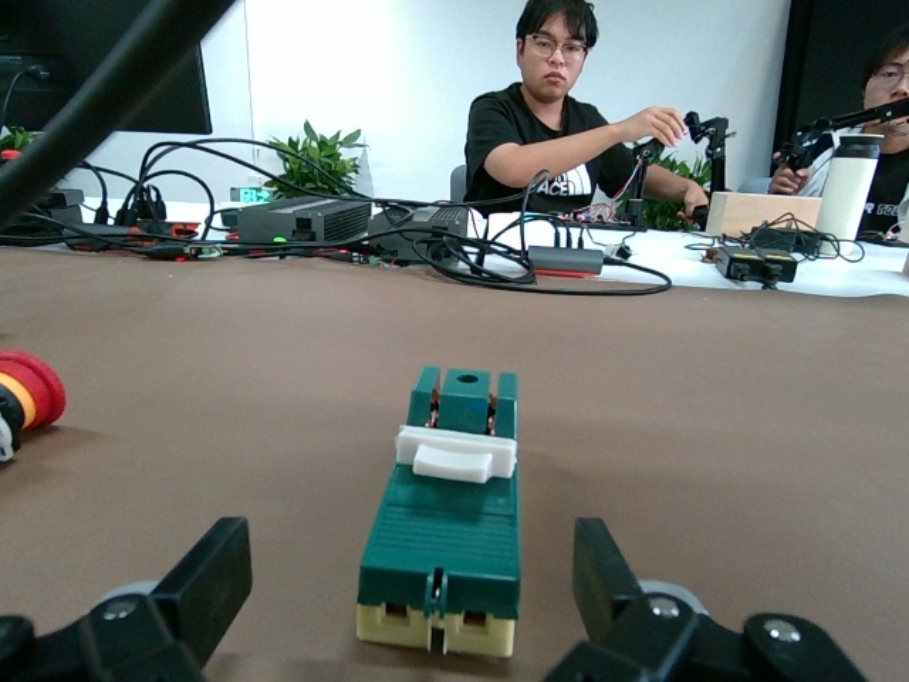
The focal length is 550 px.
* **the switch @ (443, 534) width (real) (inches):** 1.7
